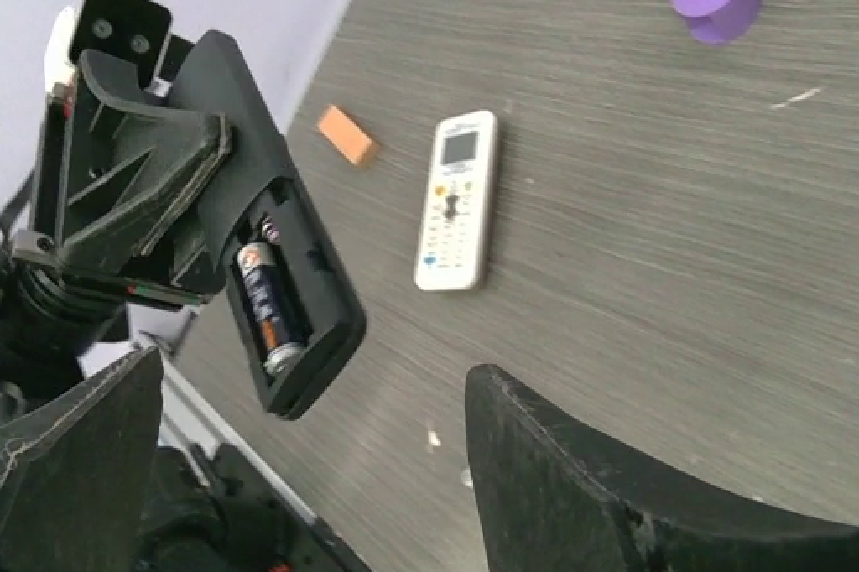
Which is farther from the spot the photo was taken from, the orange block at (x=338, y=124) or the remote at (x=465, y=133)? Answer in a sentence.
Looking at the orange block at (x=338, y=124) and the remote at (x=465, y=133), the one further back is the orange block.
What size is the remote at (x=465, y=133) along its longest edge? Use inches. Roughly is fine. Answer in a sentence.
In real life, the remote at (x=465, y=133) is about 5in long.
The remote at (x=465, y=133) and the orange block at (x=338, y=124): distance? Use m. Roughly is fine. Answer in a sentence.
The distance of the remote at (x=465, y=133) from the orange block at (x=338, y=124) is about 0.15m.
